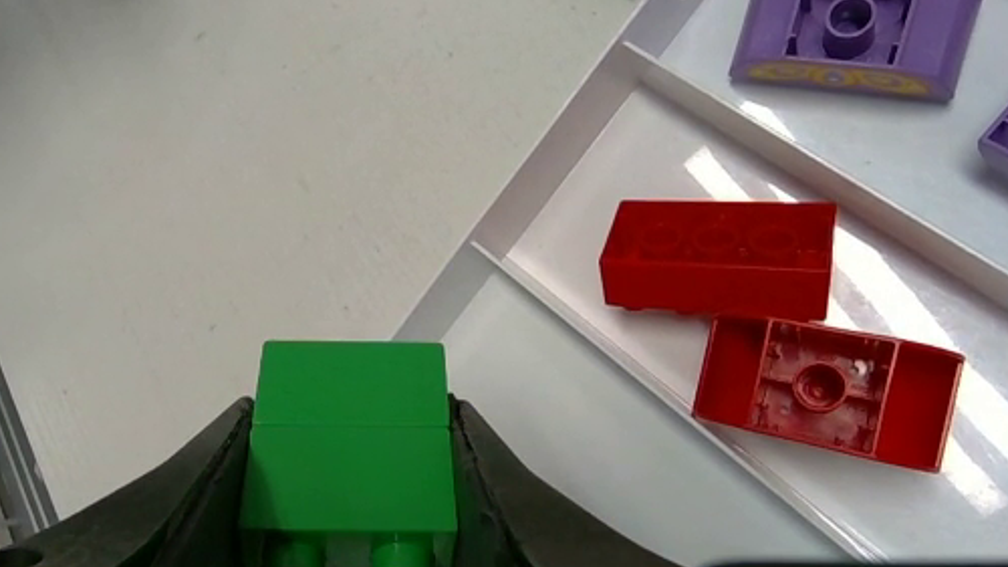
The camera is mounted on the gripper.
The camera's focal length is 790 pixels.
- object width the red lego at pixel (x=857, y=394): 0.032 meters
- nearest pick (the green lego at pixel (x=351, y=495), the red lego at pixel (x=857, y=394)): The green lego
